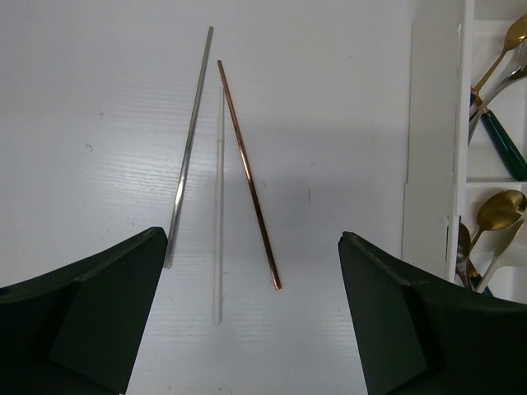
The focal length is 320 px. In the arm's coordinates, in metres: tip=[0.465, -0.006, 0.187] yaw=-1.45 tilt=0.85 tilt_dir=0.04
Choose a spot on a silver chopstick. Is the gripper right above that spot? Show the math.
Silver chopstick: pixel (174, 224)
Going straight down, the gripper lands at: (243, 210)
Gap right in the picture ≈ -0.066 m
Gap up in the picture ≈ -0.013 m
Picture right, in the arm's axes = (cos(yaw), sin(yaw)) = (cos(-1.45), sin(-1.45)) = (0.121, -0.993)
Picture up, in the arm's axes = (-sin(yaw), cos(yaw)) = (0.993, 0.121)
Move = gap right * picture right + gap up * picture up = -0.066 * (0.121, -0.993) + (-0.013) * (0.993, 0.121) = (-0.021, 0.064) m
Target = tip + move = (0.465, -0.006) + (-0.021, 0.064) = (0.444, 0.058) m
Distance to move = sqrt((-0.021)^2 + 0.064^2) = 0.067 m
Lined up (within 0.02 m)? 0.067 >= 0.02, so no
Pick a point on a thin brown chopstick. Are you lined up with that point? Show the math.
Thin brown chopstick: pixel (222, 72)
Going straight down, the gripper lands at: (243, 210)
Gap right in the picture ≈ -0.020 m
Gap up in the picture ≈ 0.131 m
Picture right, in the arm's axes = (cos(yaw), sin(yaw)) = (cos(-1.45), sin(-1.45)) = (0.121, -0.993)
Picture up, in the arm's axes = (-sin(yaw), cos(yaw)) = (0.993, 0.121)
Move = gap right * picture right + gap up * picture up = -0.020 * (0.121, -0.993) + 0.131 * (0.993, 0.121) = (0.128, 0.036) m
Target = tip + move = (0.465, -0.006) + (0.128, 0.036) = (0.593, 0.030) m
Distance to move = sqrt(0.128^2 + 0.036^2) = 0.133 m
Lined up (within 0.02 m)? 0.133 >= 0.02, so no
